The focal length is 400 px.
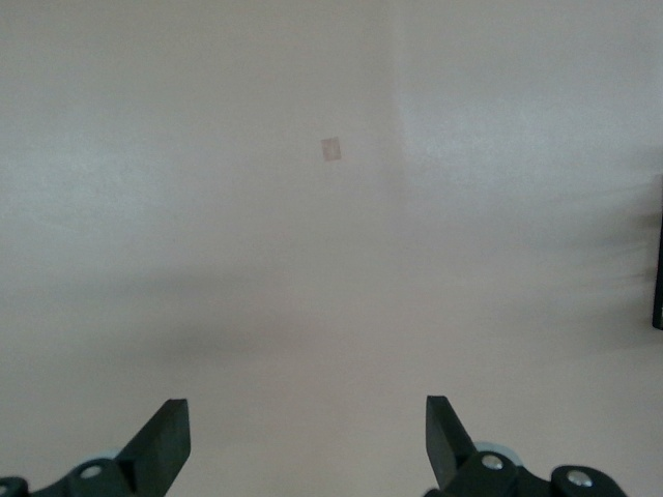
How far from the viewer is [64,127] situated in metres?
0.536

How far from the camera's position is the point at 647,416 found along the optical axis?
59.8 centimetres

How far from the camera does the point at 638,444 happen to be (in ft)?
1.979

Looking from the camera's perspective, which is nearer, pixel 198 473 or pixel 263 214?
pixel 263 214

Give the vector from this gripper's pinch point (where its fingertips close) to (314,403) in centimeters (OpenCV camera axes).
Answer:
(-2.0, 15.9, 42.4)

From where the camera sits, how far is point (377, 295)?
1.869ft

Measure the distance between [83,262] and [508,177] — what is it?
0.603 metres

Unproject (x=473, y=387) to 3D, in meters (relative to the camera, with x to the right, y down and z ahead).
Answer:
(0.205, 0.199, 0.589)

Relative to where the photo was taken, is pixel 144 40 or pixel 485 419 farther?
pixel 485 419

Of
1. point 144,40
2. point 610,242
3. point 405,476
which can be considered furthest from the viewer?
point 405,476

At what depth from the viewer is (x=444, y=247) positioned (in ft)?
1.846

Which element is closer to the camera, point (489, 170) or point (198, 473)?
point (489, 170)

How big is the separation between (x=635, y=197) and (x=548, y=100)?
0.185 m

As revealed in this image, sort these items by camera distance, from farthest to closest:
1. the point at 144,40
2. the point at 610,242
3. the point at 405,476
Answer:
the point at 405,476 → the point at 610,242 → the point at 144,40

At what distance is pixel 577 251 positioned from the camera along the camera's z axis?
56.6cm

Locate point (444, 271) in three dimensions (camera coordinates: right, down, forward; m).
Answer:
(0.156, 0.027, 0.567)

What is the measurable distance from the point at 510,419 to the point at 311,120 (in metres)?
0.522

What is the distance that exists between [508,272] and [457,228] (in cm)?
9.8

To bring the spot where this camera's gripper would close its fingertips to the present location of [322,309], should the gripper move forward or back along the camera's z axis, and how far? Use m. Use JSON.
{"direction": "forward", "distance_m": 0.407}

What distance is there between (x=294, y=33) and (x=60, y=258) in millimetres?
446

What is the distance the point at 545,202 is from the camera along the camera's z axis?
1.826ft

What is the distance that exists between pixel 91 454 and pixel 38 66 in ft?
1.806

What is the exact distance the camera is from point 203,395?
58.5 centimetres

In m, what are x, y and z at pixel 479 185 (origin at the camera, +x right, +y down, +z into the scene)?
(0.199, -0.093, 0.553)

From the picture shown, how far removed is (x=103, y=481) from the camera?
9.9cm

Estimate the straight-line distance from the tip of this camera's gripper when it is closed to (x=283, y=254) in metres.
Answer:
0.406

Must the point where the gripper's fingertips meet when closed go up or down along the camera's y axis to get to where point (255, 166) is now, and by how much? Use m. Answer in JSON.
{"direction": "up", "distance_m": 0.180}
